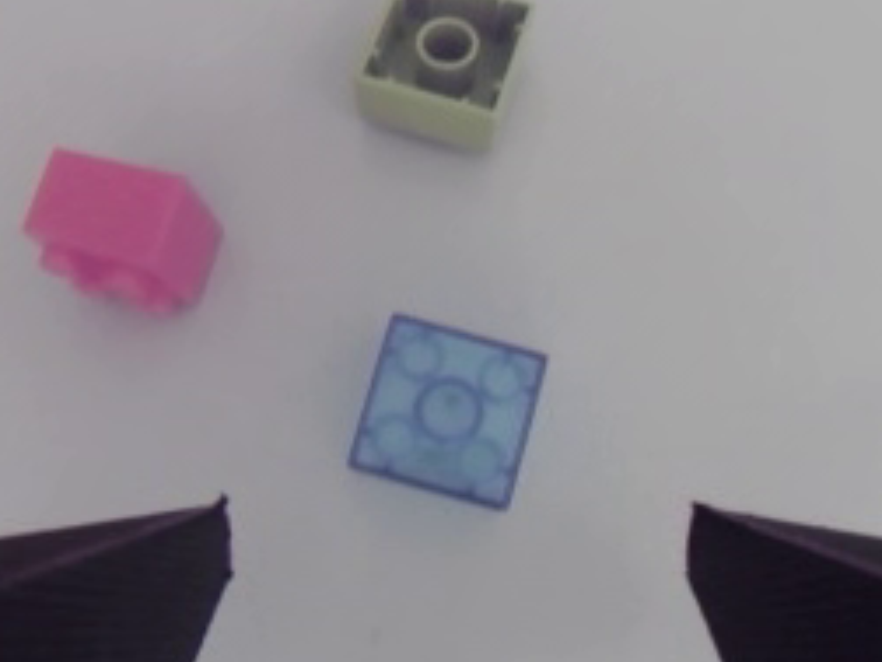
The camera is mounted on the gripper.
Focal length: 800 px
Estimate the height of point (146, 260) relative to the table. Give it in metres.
0.030 meters.
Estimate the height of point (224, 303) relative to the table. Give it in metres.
0.000 meters.
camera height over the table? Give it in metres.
0.167 meters.
